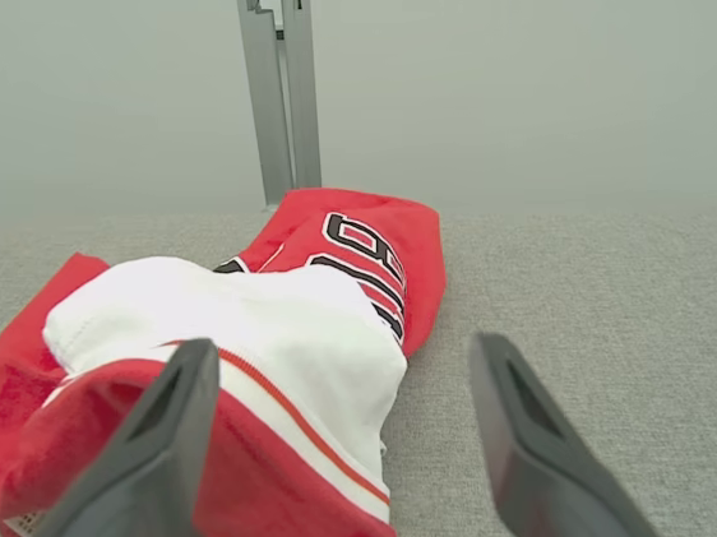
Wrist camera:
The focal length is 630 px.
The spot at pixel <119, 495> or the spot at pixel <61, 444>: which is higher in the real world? The spot at pixel <119, 495>.
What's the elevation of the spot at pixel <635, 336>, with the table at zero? Roughly 0 millimeters.
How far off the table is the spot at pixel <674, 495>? Roughly 0 millimeters.
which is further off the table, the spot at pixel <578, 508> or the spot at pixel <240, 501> The spot at pixel <578, 508>.
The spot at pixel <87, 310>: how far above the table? Roughly 91 millimeters.
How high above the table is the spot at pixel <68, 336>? Roughly 83 millimeters.
